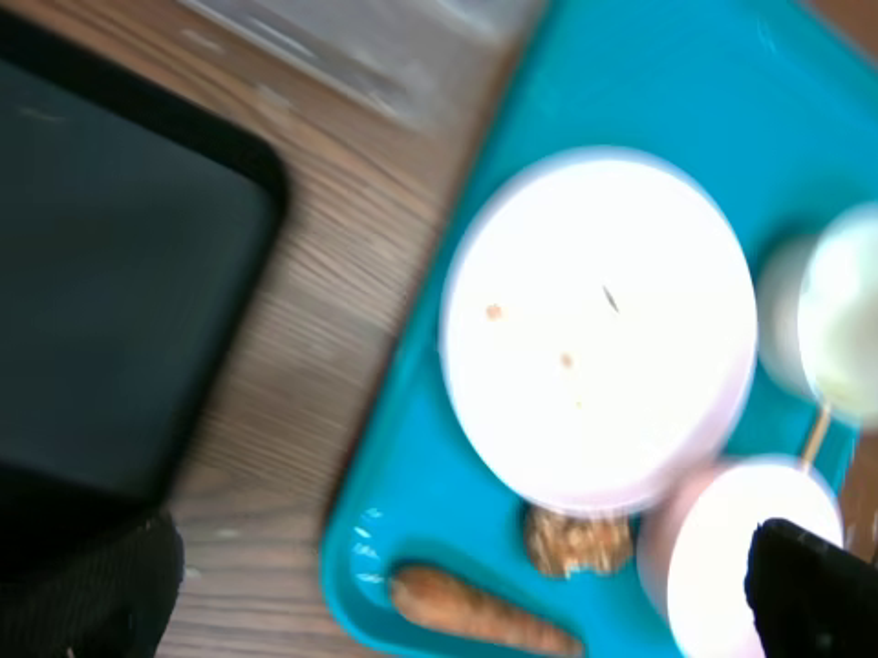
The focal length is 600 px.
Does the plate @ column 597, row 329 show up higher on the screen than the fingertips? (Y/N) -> Y
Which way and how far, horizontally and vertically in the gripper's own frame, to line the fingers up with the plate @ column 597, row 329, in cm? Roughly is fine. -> right 7 cm, down 7 cm
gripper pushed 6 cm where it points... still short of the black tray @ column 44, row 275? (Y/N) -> Y
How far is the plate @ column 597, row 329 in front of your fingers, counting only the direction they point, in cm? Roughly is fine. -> roughly 22 cm
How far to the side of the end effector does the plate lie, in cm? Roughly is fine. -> right 7 cm
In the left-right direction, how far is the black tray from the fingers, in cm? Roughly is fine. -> left 17 cm
